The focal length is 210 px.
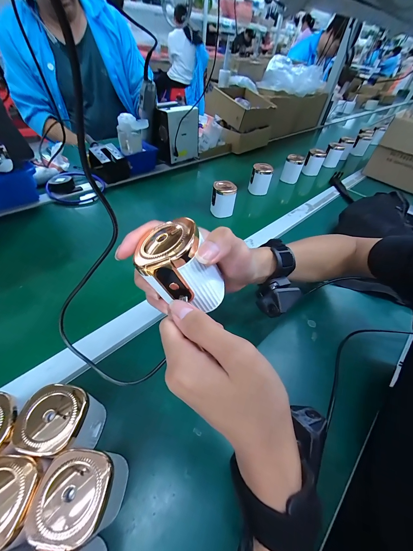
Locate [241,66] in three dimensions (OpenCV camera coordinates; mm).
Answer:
(166, -979, 1006)

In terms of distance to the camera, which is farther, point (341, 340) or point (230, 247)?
point (341, 340)

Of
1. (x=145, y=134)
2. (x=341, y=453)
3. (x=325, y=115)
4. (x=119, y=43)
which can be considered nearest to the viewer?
(x=341, y=453)

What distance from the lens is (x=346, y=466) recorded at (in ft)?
0.819

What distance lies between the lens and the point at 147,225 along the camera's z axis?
19.1 cm

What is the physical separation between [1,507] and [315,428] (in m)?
0.265

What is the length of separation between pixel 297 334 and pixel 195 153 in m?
0.696

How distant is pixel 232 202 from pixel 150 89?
0.388 m

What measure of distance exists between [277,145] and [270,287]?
41.06 inches

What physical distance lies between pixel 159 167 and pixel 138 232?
0.624 metres

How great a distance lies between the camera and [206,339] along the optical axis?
14.5 cm

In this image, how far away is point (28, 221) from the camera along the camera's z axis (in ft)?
1.737

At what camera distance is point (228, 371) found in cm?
13.2

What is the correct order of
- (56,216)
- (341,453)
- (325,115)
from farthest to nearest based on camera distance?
1. (325,115)
2. (56,216)
3. (341,453)

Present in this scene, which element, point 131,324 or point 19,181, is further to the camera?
point 19,181

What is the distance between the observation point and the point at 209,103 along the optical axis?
1.060 meters

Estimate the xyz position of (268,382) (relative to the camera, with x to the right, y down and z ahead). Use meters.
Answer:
(0.038, 0.067, 0.134)

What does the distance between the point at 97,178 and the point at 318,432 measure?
718 mm

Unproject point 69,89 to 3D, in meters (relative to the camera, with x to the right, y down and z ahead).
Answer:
(-0.568, -0.767, 0.886)

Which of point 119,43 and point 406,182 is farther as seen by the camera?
point 119,43

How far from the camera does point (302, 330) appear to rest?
0.354m

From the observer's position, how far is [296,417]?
0.582 ft

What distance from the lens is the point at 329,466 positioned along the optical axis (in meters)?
0.253
